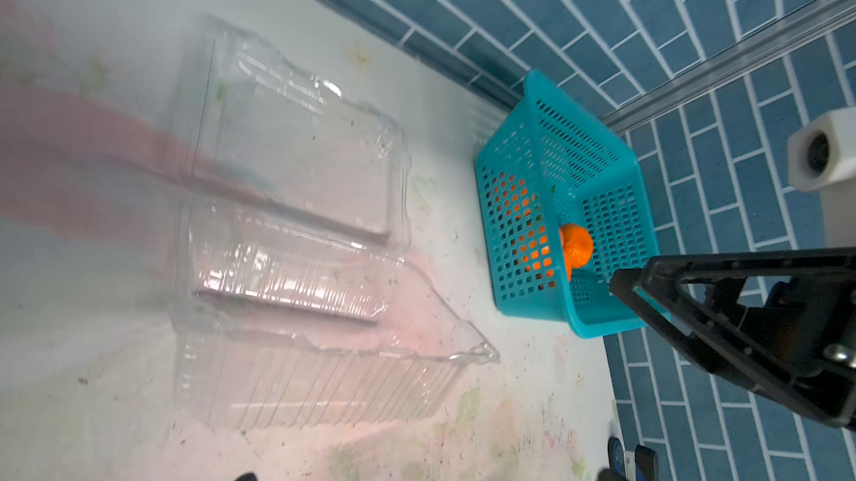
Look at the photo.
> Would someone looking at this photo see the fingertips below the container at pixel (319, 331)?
Yes.
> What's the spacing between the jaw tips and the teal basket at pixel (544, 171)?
Roughly 306mm.
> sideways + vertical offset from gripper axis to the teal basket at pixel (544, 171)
116mm to the right and 28mm up.
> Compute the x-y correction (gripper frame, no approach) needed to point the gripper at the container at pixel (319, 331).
83mm to the left and 60mm down.
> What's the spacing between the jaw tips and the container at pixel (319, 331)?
Roughly 185mm.
